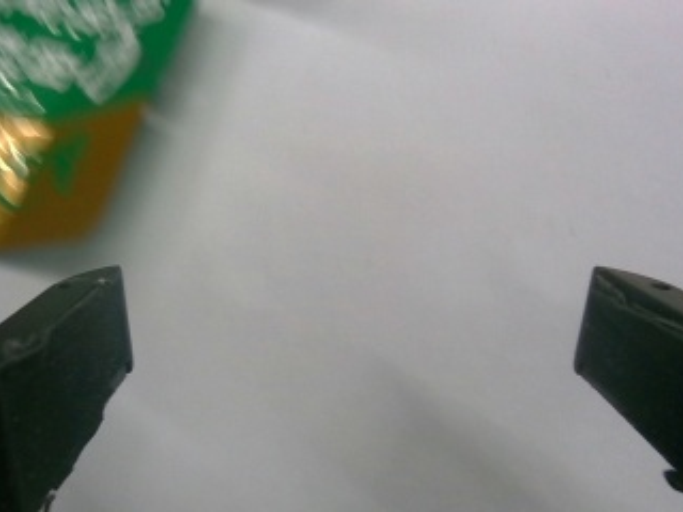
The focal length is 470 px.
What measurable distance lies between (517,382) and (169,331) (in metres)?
0.11

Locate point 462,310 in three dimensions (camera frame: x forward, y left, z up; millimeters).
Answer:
(159, -40, -18)

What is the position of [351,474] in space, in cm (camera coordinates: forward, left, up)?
(13.2, -0.3, -6.2)

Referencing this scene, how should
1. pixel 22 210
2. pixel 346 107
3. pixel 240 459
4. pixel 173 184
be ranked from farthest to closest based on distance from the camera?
pixel 346 107
pixel 173 184
pixel 22 210
pixel 240 459

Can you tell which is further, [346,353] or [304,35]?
[304,35]

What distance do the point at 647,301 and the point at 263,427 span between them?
105mm

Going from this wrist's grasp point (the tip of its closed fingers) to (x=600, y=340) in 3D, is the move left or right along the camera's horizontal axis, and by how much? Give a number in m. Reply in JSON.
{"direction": "right", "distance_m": 0.045}

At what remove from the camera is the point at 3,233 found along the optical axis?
157 mm

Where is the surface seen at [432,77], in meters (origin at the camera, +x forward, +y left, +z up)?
(0.215, -0.041, 0.082)

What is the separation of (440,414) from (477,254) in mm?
59

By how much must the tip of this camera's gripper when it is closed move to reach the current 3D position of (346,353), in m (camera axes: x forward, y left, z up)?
(0.038, 0.000, -0.025)

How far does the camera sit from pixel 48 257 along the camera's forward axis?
0.549 ft

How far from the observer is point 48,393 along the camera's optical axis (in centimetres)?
6.2

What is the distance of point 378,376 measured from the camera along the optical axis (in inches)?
5.78

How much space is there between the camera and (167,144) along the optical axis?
0.20 metres

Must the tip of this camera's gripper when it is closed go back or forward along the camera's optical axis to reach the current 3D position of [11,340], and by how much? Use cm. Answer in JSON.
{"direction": "back", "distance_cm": 5.3}

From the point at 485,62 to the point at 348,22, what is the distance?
0.236ft

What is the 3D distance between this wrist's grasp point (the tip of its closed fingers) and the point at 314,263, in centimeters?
5.6

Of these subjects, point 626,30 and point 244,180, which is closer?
point 244,180

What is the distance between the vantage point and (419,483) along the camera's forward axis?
0.13 m

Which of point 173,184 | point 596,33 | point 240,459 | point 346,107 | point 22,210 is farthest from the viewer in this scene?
point 596,33

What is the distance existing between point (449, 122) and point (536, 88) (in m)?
0.05

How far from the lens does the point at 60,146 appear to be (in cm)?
16.5

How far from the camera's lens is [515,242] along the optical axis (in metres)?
0.17

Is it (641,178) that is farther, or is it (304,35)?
(304,35)

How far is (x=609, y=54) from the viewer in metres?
0.22

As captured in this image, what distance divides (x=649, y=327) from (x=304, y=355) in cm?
9.8
